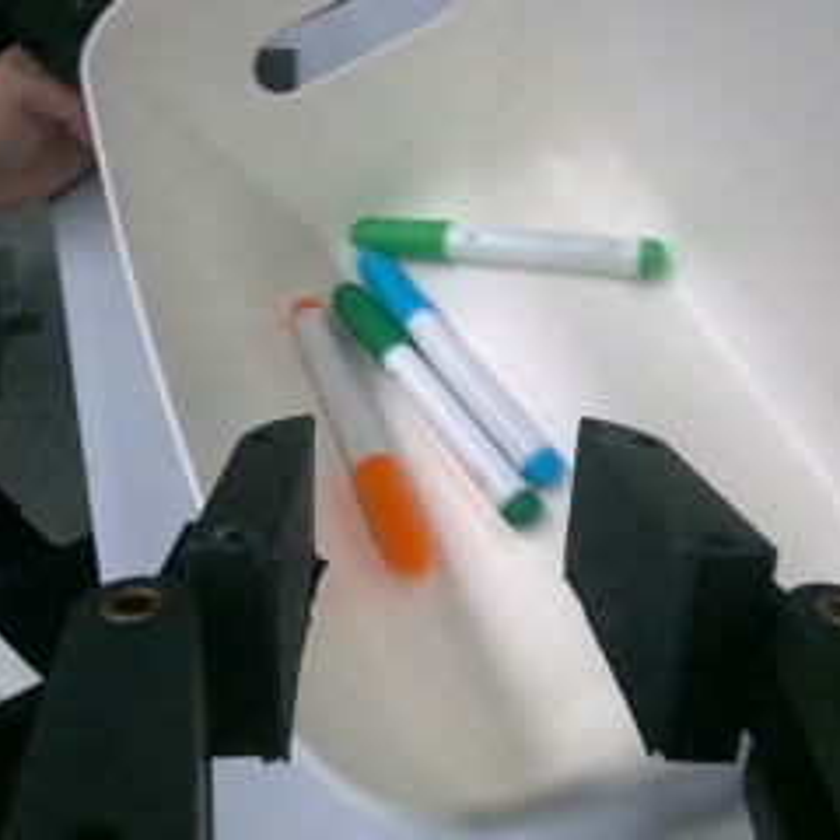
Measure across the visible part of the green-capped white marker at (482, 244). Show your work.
Physical size: about 13.2 cm
Edges: (351, 233), (665, 260)
Apparent size = sqrt((665 - 351)^2 + (260 - 233)^2) = 315 px
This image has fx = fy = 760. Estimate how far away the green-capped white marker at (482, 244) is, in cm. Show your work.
Distance from the camera = focal length * physical size / apparent size = 760 * 13.2 / 315 = 31.8 cm
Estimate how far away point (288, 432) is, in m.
0.105
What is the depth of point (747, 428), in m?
0.273
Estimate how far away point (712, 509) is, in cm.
7.9
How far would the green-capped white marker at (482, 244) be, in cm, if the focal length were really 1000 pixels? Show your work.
Distance from the camera = focal length * physical size / apparent size = 1000 * 13.2 / 315 = 41.9 cm
